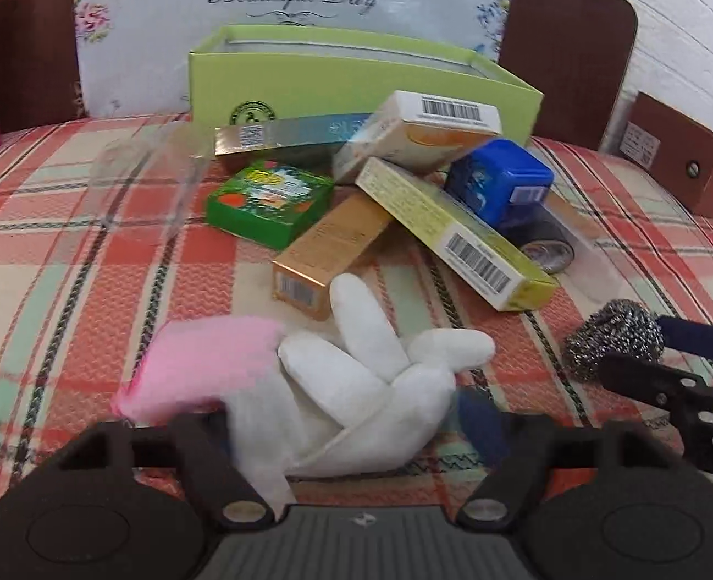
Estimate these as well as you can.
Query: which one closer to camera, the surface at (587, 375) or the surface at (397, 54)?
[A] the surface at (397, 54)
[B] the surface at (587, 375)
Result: B
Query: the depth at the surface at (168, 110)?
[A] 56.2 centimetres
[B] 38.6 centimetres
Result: B
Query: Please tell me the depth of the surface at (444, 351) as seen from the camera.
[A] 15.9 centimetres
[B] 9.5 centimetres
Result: A
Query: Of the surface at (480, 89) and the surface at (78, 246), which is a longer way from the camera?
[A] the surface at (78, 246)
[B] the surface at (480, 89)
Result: B
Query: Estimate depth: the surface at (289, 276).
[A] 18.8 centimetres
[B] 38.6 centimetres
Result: A
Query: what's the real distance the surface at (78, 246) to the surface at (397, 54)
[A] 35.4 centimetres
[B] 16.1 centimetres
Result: A
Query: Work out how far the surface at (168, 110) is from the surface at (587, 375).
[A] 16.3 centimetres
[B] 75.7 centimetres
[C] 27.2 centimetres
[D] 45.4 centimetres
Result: D
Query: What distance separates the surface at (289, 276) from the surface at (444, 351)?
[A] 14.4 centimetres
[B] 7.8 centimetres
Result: B
